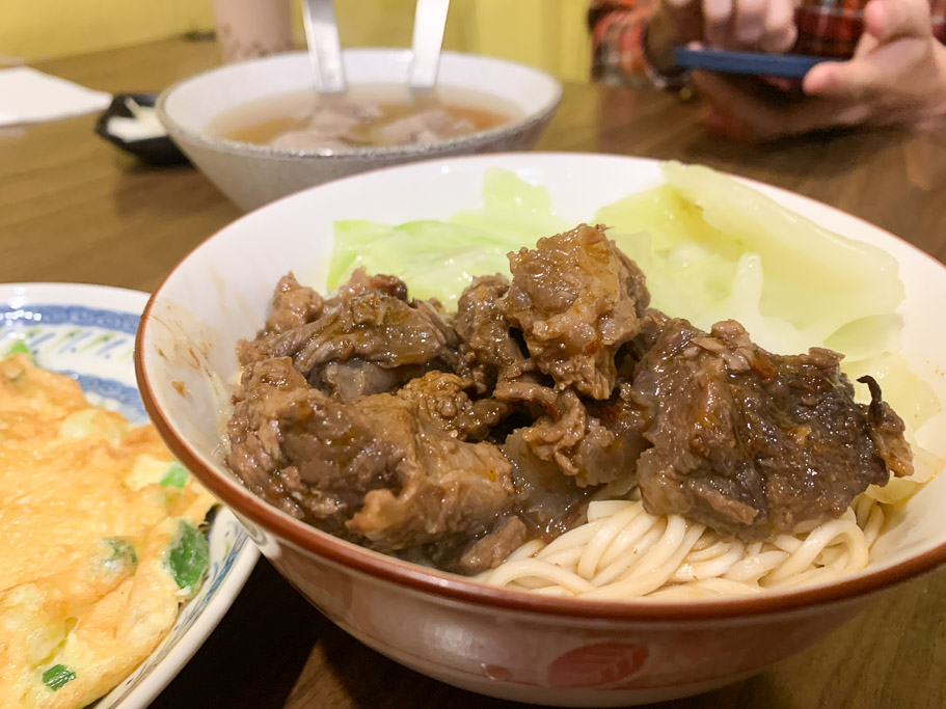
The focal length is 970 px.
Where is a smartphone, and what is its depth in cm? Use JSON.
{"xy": [746, 61], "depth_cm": 57.3}
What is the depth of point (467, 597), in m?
0.21
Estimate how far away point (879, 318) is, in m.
0.34
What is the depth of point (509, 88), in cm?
59.1
